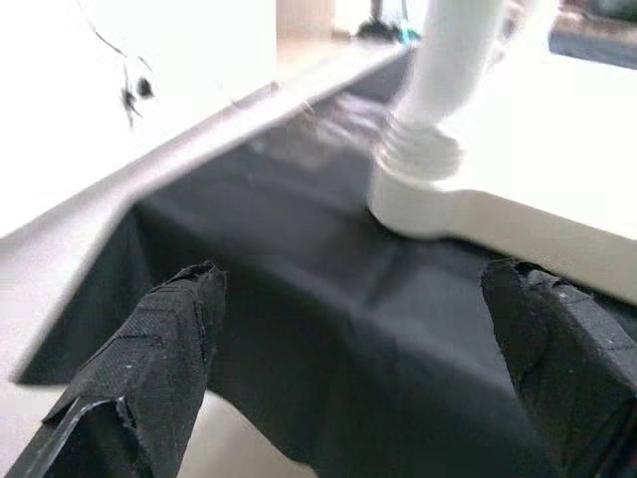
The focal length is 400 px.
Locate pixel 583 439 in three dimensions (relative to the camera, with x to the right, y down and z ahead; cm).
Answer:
(4.4, 3.5, 6.7)

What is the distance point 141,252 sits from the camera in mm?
231

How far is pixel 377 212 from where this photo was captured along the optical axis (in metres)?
0.219

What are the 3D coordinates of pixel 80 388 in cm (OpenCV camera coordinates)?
(-3.6, 2.3, 5.9)

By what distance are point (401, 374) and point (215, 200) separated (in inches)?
5.20

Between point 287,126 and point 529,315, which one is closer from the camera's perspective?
point 529,315

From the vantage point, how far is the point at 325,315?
0.179 metres

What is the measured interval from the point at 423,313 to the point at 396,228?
0.174 feet

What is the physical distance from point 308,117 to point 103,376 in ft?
0.931

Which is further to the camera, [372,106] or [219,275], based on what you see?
[372,106]

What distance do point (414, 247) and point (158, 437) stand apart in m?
0.165

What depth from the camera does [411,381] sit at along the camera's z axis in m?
0.162

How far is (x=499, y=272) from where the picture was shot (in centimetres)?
9.4

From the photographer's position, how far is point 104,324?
0.231m

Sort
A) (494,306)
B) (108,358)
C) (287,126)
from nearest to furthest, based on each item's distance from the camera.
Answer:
(108,358), (494,306), (287,126)

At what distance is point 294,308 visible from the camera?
18.7 cm

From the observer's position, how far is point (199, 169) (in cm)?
24.4

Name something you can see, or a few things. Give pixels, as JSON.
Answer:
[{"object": "leg", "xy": [438, 90]}]
